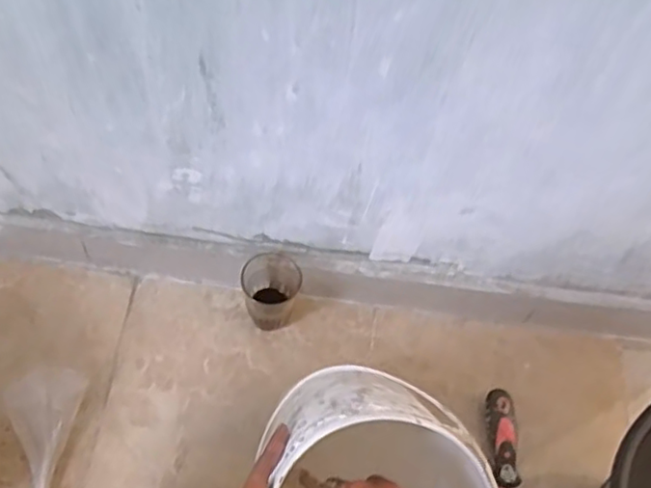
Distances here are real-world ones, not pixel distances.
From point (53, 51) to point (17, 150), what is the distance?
15.0 cm

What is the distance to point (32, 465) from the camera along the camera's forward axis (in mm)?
629

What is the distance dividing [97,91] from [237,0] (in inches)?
6.40

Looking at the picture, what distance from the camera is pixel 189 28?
496mm

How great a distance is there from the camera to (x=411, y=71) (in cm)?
51.7

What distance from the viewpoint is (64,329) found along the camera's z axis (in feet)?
2.385

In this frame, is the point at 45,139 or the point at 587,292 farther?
the point at 587,292

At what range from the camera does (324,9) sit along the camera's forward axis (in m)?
0.477

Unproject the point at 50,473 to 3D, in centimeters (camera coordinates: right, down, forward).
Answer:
(-28.9, 24.0, 64.3)

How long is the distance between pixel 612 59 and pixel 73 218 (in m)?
0.550

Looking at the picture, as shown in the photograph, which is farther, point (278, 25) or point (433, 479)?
point (433, 479)

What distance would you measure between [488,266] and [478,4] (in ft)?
1.117

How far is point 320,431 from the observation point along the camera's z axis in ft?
1.578

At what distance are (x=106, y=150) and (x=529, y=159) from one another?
0.388 m

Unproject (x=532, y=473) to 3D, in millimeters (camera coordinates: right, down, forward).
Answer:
(223, 250, 710)

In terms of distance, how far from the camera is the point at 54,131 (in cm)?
60.5

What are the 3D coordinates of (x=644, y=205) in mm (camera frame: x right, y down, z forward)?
(293, -33, 632)

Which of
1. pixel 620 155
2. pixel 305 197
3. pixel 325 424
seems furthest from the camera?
pixel 305 197

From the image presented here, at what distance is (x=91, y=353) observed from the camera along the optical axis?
714 mm

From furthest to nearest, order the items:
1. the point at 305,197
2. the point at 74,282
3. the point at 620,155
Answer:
the point at 74,282 → the point at 305,197 → the point at 620,155

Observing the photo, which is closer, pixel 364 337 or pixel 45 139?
pixel 45 139

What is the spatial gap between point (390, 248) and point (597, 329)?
0.281m

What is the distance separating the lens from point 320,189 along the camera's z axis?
2.111 ft
